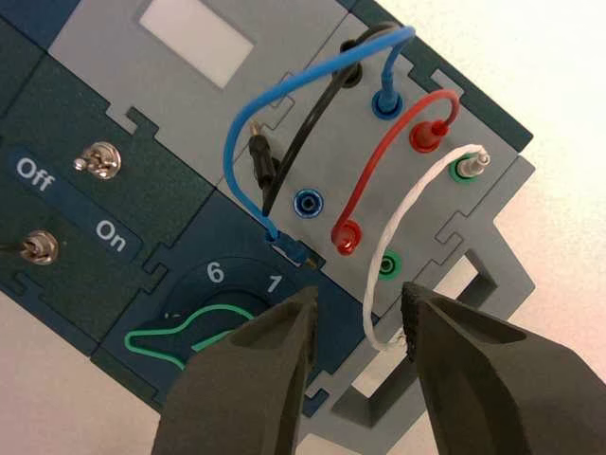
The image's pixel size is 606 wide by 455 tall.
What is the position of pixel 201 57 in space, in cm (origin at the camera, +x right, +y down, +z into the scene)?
(-4.6, -7.8, 18.8)

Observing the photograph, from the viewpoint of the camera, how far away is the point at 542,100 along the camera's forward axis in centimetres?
25.0

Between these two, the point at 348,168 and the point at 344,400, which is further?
the point at 344,400

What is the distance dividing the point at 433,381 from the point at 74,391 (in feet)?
0.987

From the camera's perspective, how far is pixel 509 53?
0.249 m

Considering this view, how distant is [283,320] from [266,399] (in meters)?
0.034

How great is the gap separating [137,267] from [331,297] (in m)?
0.095

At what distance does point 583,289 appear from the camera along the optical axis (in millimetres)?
260

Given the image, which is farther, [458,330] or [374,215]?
[374,215]

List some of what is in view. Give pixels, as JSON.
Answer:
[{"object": "red wire", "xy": [374, 159]}]

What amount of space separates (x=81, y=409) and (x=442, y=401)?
305 millimetres

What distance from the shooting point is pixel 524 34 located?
0.810 feet

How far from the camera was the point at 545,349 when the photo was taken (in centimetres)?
8.0

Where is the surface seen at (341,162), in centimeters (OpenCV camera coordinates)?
(1.8, -3.0, 18.5)

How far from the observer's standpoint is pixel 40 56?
19.7 cm

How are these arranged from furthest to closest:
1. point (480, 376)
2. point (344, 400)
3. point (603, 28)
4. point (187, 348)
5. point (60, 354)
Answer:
point (60, 354) > point (603, 28) > point (344, 400) > point (187, 348) > point (480, 376)

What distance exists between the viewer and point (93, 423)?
0.317 meters

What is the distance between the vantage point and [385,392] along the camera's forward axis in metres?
0.208
